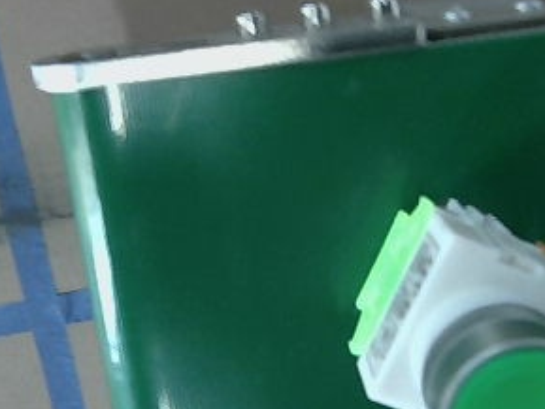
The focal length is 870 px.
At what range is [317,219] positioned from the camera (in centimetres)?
24.0

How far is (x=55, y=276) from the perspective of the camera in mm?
326

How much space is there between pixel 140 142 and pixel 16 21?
3.79 inches

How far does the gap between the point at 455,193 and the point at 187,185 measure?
0.073 metres

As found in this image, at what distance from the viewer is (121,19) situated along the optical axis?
30.1 cm

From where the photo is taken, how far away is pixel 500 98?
0.764 ft

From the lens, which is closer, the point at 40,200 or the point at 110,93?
the point at 110,93

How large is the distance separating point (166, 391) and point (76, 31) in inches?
5.07

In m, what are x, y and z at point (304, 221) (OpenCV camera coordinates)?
(0.009, 0.005, 0.240)

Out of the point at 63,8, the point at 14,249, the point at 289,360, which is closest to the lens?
the point at 289,360

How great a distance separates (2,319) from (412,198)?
17.2cm

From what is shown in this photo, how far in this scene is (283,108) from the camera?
0.759 ft

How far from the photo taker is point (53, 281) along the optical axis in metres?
0.327

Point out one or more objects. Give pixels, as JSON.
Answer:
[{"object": "button", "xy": [481, 351]}]

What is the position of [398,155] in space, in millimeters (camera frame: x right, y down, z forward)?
(34, -13, 236)

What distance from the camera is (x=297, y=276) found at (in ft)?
0.801

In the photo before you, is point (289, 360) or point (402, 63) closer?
point (402, 63)

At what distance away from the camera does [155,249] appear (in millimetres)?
241
